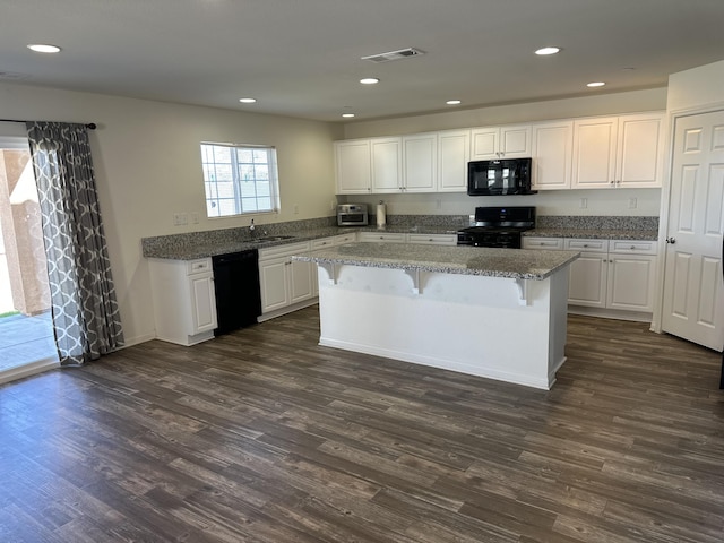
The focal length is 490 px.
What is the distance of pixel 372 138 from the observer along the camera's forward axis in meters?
6.86

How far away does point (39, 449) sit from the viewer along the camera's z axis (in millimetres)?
2973

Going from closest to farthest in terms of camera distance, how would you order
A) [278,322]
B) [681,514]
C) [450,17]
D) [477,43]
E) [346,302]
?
1. [681,514]
2. [450,17]
3. [477,43]
4. [346,302]
5. [278,322]

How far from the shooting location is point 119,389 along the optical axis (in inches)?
151

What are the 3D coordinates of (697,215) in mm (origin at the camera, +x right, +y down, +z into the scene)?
(2913, -486, 4223)

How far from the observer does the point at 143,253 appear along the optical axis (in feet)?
16.3

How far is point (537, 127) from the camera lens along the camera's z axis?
5574 millimetres

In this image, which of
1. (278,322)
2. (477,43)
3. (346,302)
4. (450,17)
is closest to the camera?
(450,17)

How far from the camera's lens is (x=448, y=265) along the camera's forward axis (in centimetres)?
353

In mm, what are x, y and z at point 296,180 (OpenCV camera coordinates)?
(-899, -1259, 6723)

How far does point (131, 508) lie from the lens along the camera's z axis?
2.38 metres

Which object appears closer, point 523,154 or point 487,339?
point 487,339

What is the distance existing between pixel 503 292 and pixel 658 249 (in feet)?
6.94

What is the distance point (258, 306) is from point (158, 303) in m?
1.05

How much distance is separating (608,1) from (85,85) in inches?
154

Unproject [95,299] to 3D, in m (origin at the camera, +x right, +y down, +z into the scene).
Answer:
(-2.47, 0.26, 4.50)

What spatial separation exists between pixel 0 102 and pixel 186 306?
2.25 m

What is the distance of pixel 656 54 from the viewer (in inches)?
143

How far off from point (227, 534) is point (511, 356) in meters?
2.35

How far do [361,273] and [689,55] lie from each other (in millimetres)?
3061

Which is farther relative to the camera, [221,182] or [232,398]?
[221,182]

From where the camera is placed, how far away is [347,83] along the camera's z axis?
4.30 metres

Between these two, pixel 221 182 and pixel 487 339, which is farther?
pixel 221 182
